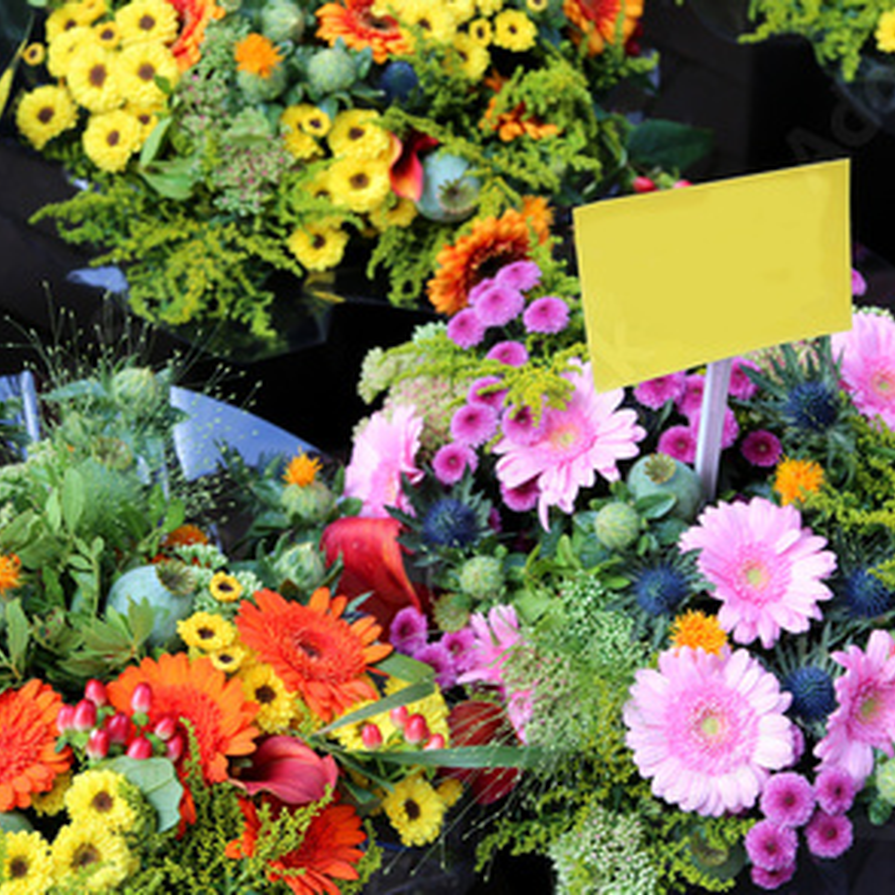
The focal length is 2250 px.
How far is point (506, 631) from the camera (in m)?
1.250
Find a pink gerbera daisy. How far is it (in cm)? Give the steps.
Pixel: (707, 729)
Opposite edges: (662, 656), (753, 802)
Size in pixels = sqrt((753 - 662)**2 + (802 - 656)**2) = 172 px
Real size ~ 9.3 cm
Depth = focal length * real size / size in pixels = 2250 * 9.3 / 172 = 121.7 cm
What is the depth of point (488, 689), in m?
1.278
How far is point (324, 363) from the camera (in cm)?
178.3
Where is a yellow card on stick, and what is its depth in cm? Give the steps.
Pixel: (713, 269)
Opposite edges: (586, 312), (850, 226)
Size in pixels = sqrt((850 - 586)**2 + (312 - 226)**2) = 278 px
Real size ~ 14.2 cm
Depth = focal length * real size / size in pixels = 2250 * 14.2 / 278 = 114.9 cm
